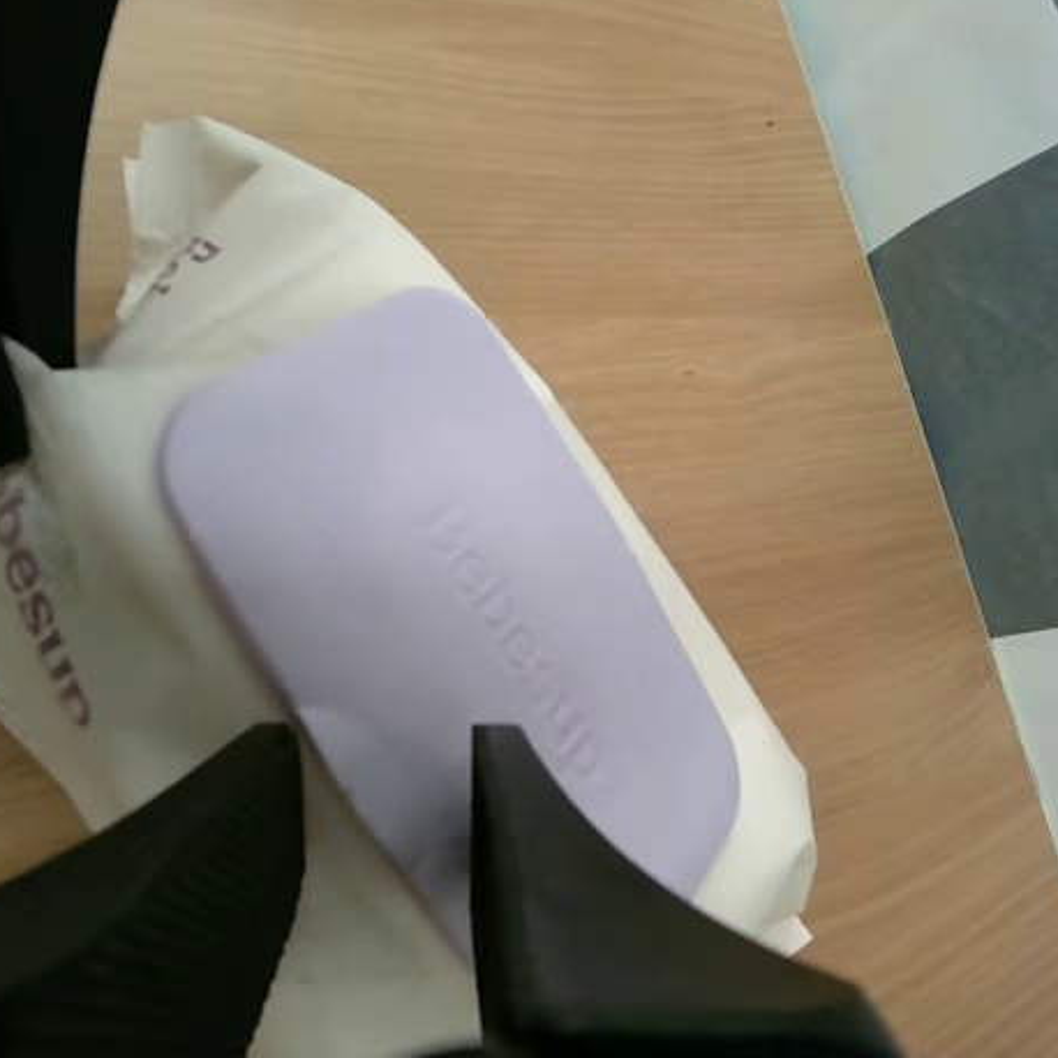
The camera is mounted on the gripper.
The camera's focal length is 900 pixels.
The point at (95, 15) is 0.114m above the work surface.
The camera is 0.209m above the work surface.
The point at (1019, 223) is 0.053m above the work surface.
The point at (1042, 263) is 0.055m above the work surface.
